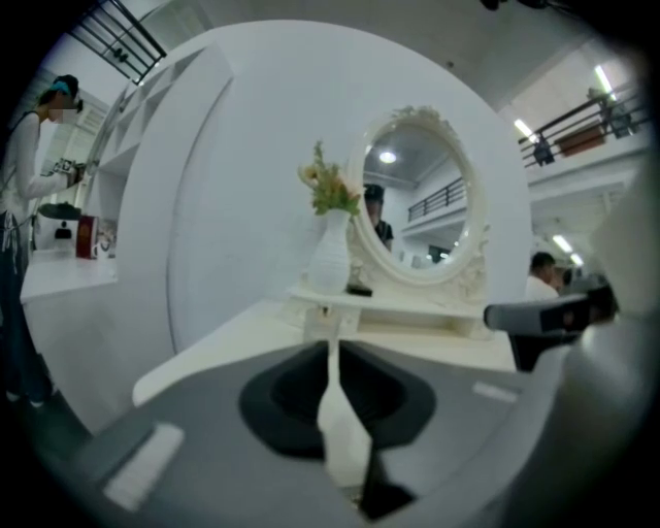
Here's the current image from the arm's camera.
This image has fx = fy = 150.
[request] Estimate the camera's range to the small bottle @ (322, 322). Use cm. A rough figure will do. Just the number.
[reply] 26
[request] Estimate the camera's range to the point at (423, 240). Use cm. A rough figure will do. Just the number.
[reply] 48
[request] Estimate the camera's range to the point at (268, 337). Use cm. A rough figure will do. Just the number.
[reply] 29
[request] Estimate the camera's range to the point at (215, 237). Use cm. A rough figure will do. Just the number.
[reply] 50
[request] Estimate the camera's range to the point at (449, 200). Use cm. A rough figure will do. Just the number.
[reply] 48
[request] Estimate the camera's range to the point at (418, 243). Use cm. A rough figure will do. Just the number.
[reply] 48
